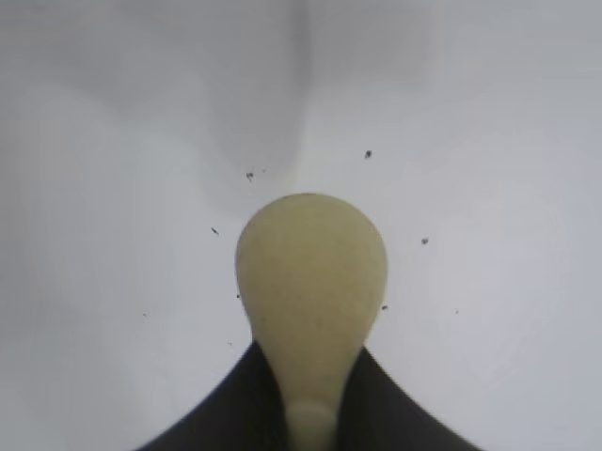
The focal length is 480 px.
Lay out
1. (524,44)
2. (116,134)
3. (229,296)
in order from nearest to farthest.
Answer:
1. (524,44)
2. (116,134)
3. (229,296)

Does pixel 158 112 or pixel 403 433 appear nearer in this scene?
pixel 403 433

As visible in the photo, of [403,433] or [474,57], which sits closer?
[403,433]

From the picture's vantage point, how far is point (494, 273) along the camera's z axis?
19.7cm

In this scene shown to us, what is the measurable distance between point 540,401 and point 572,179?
0.345 ft

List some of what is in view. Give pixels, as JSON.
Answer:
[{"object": "pastry", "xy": [310, 272]}]

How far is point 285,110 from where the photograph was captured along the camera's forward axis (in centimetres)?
17.6

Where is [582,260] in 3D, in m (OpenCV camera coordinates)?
(0.110, 0.018, 0.193)

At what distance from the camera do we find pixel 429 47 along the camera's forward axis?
165 mm

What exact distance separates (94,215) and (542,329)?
0.192 metres

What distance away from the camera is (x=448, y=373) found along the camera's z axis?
217 millimetres

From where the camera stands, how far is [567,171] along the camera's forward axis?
179 mm

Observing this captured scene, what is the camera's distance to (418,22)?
162mm

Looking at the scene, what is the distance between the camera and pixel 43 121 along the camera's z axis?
0.602 ft

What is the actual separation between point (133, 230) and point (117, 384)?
0.083 m

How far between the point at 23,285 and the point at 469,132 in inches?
7.72

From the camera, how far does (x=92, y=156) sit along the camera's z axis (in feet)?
0.616

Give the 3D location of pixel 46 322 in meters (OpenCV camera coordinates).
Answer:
(-0.116, 0.049, 0.220)
